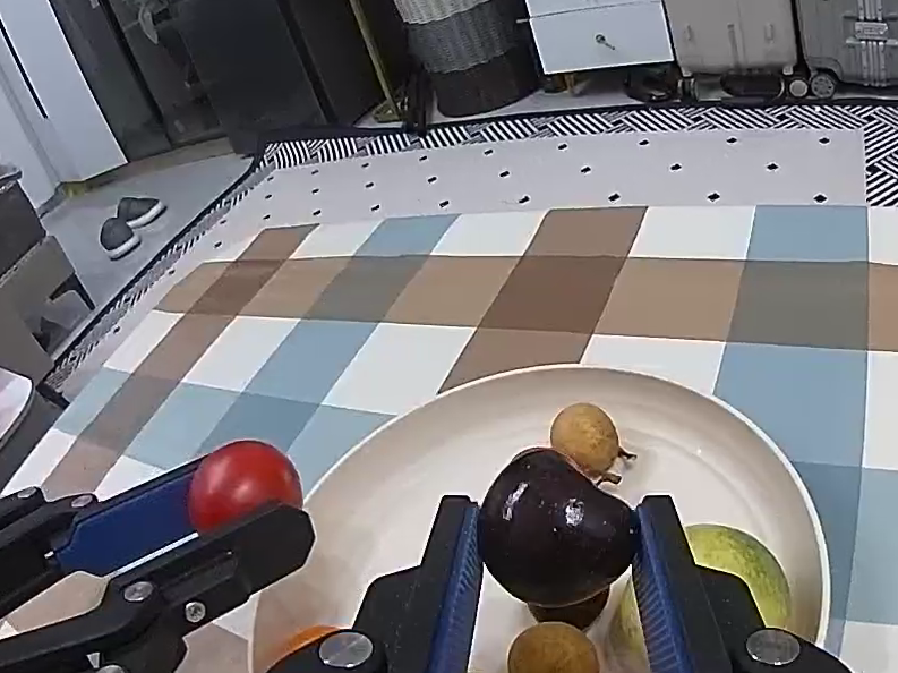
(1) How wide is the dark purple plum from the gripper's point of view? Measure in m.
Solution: 0.029 m
